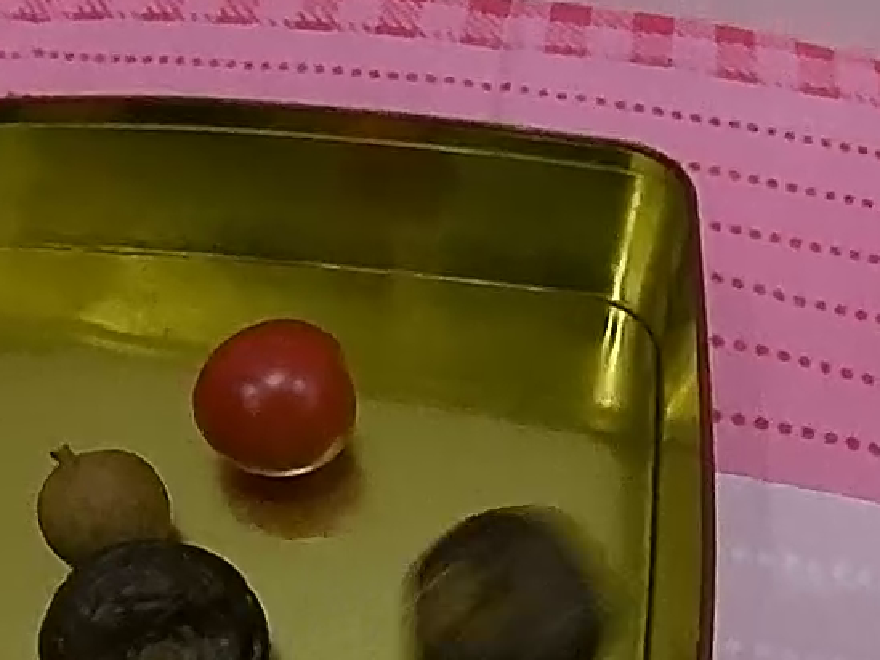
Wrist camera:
Edge to edge, how wide is the red cherry tomato at pixel (276, 386)? Answer: I'd estimate 3.1 cm.
Camera distance of the dark brown wrinkled fruit at pixel (508, 603)? Answer: It's about 16.1 cm away.
Where along the depth axis is the red cherry tomato at pixel (276, 386), counting from the camera? Answer: Around 18.1 cm.
